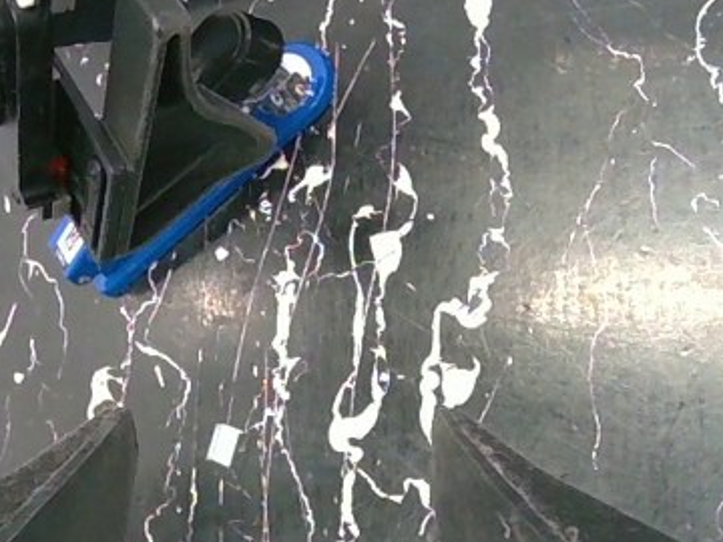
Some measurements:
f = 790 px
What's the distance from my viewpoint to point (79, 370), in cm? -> 38.2 centimeters.
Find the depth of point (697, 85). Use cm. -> 29.6 centimeters.
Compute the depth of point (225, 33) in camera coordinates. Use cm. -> 30.1 centimeters.
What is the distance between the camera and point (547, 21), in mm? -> 320 millimeters.
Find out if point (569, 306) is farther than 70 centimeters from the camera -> No.
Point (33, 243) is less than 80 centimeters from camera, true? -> Yes.
